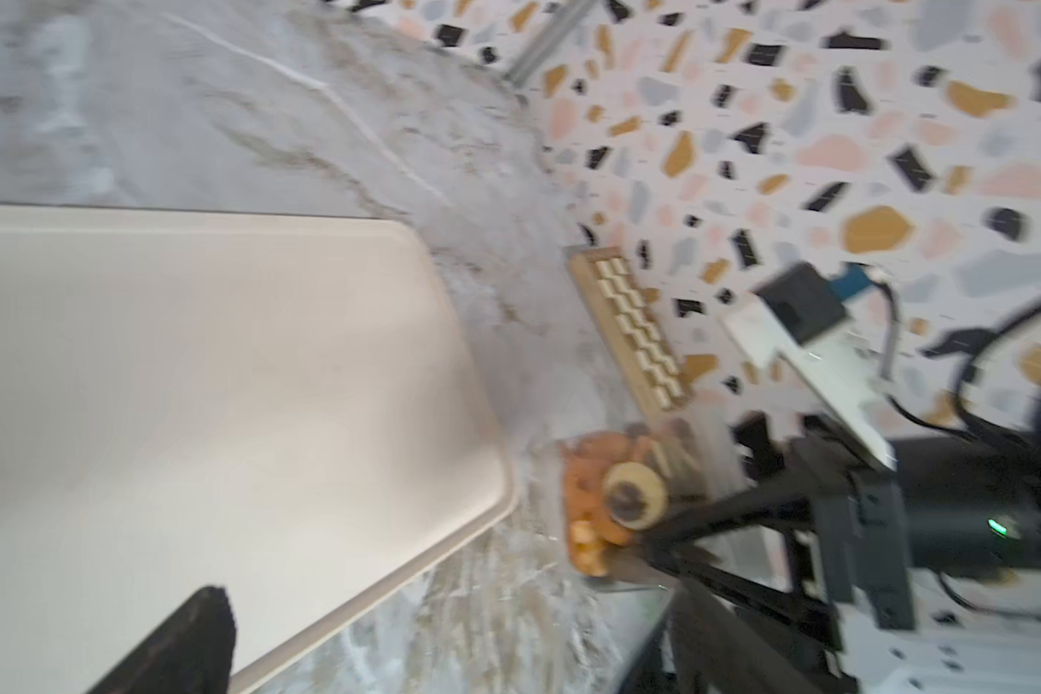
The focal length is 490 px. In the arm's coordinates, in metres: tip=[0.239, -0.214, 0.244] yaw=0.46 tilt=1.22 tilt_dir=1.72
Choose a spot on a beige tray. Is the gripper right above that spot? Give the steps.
Beige tray: pixel (114, 409)
Where the gripper would land: (146, 674)
Gap right in the picture ≈ -0.055 m
Gap up in the picture ≈ 0.112 m
Picture right, in the arm's axes = (cos(yaw), sin(yaw)) = (cos(0.46), sin(0.46)) = (0.896, 0.444)
Picture up, in the arm's axes = (-sin(yaw), cos(yaw)) = (-0.444, 0.896)
Move = gap right * picture right + gap up * picture up = -0.055 * (0.896, 0.444) + 0.112 * (-0.444, 0.896) = (-0.099, 0.076) m
New position = tip + move = (0.239, -0.214) + (-0.099, 0.076) = (0.140, -0.138) m
Length of the move = sqrt((-0.099)^2 + 0.076^2) = 0.125 m
Lined up (within 0.02 m)? 0.125 >= 0.02, so no
